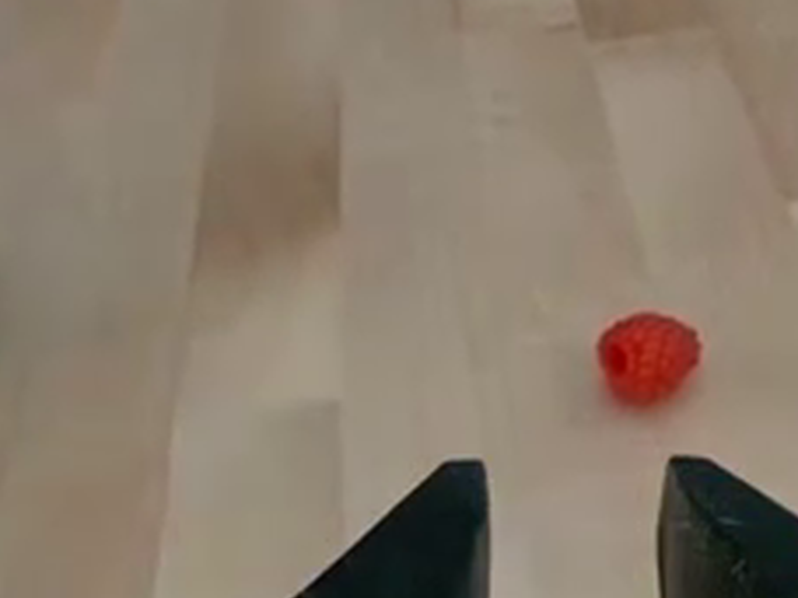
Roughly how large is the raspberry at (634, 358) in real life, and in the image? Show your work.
Real size ≈ 2.5 cm
Edge pixels: (600, 358), (698, 358)
Size in the image = 698 - 600 = 98 px
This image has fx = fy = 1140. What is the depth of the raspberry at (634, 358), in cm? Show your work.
Depth = focal length · real size / size in the image = 1140 · 2.5 / 98 = 29.1 cm
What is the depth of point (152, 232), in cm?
36.8
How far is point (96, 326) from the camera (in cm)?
34.0
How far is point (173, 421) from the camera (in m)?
0.313
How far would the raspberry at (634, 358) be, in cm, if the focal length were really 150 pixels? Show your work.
Depth = focal length · real size / size in the image = 150 · 2.5 / 98 = 3.8 cm
